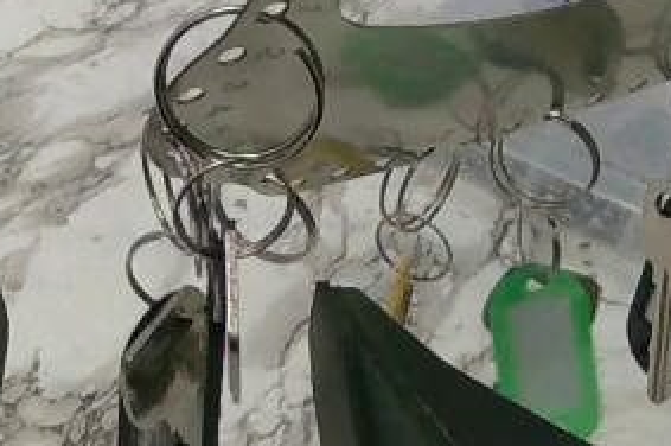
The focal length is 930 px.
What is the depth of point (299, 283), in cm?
43.0
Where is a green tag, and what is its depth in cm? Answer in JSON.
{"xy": [539, 311], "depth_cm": 20.8}
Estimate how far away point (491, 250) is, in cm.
44.5
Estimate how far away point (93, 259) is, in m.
0.44
